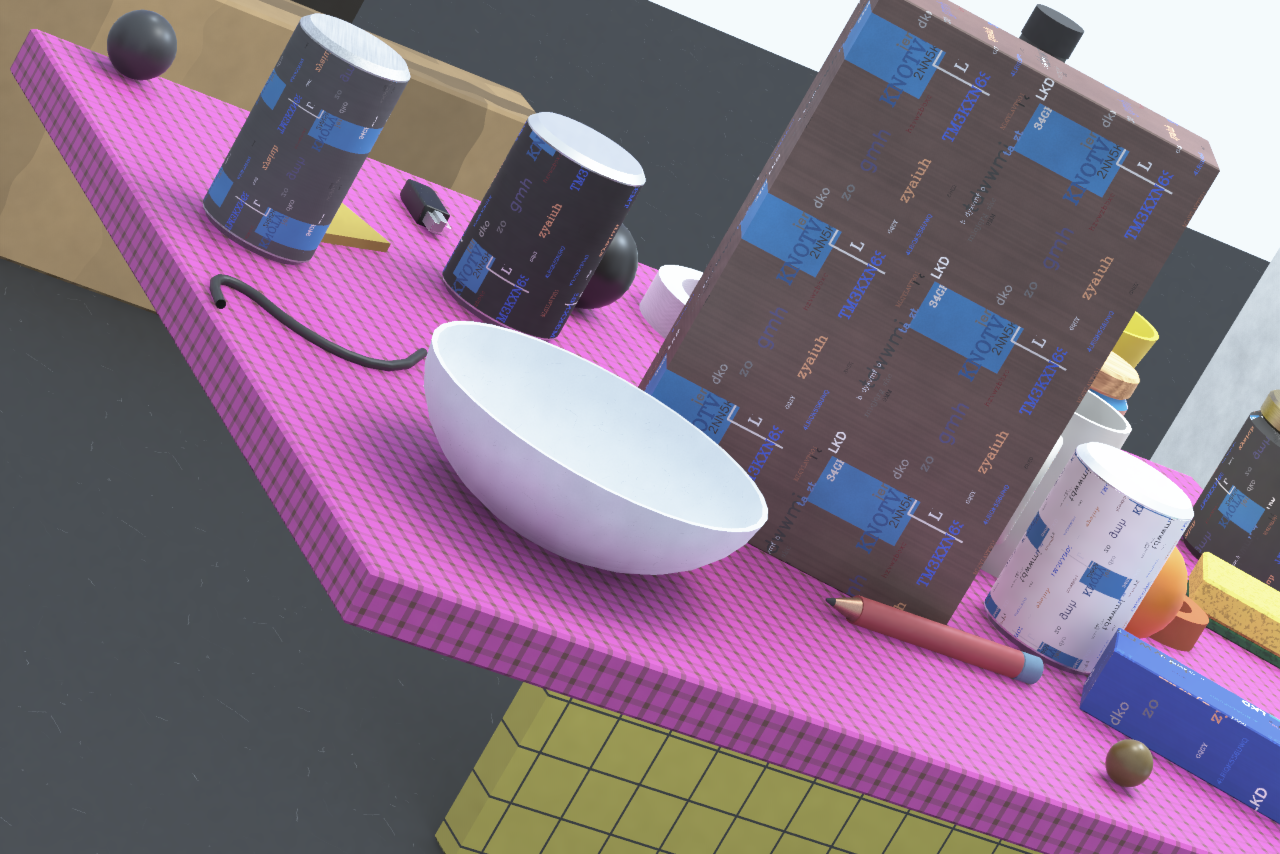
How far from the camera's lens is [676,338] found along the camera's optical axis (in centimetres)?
270.0

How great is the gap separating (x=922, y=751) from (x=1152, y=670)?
0.23m

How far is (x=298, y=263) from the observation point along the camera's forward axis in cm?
273.7

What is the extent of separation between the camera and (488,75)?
7091 mm

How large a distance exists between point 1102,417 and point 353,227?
0.45 m

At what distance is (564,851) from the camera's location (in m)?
4.53

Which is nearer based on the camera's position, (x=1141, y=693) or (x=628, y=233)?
(x=1141, y=693)

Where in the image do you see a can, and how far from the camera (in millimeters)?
(543, 226), 2805 millimeters

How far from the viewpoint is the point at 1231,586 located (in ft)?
9.94

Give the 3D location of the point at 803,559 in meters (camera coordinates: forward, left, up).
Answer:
(2.713, -0.087, -0.070)

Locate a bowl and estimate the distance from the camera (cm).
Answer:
(591,443), 263.9 cm

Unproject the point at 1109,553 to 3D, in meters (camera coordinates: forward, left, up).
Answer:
(2.771, -0.255, -0.069)

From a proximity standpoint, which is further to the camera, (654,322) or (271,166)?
(654,322)

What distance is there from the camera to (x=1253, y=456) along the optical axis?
3132mm

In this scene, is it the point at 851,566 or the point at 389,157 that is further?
the point at 389,157

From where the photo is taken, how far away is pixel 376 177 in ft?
9.76

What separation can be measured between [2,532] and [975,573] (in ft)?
6.82

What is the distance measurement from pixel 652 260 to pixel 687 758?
7.207ft

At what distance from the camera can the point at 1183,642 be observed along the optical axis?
295.2 cm
